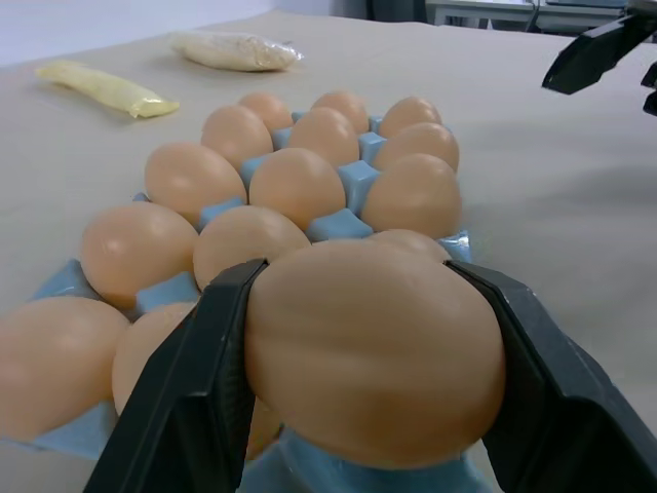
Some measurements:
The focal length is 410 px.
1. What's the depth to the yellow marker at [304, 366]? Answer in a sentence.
The camera can't see the yellow marker from here.
2. Can you tell if the egg at [375, 350] is closer to the camera than pixel [132, 362]? (Y/N)
Y
